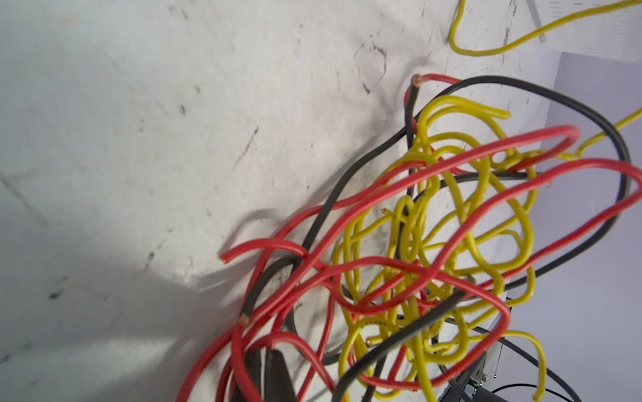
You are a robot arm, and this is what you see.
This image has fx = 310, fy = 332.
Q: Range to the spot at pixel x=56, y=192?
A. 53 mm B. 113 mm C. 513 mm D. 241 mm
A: A
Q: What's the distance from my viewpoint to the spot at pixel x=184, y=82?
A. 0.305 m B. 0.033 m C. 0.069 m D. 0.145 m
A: C
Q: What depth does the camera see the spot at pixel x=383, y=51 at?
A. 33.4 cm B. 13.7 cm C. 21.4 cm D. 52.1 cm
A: B
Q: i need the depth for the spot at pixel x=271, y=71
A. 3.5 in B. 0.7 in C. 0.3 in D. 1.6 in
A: A
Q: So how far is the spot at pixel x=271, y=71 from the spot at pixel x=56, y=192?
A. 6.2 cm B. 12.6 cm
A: A
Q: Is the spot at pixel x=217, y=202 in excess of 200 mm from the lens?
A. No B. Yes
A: A
